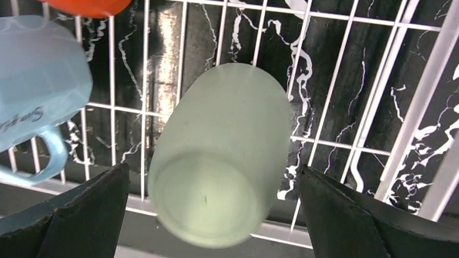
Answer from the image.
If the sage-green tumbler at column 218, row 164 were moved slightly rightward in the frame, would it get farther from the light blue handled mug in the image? yes
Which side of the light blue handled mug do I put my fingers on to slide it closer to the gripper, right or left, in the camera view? left
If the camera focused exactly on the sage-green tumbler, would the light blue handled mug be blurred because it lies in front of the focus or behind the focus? behind the focus
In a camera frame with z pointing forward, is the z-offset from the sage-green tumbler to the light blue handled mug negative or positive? positive
